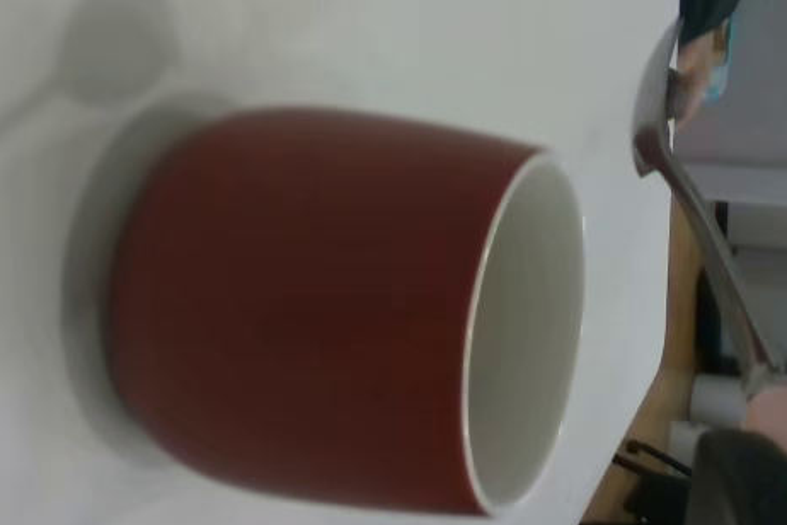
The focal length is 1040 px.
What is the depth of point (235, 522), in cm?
29.3
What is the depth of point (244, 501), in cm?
29.5
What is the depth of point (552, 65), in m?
0.501
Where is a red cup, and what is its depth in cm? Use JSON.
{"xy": [344, 307], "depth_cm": 20.0}
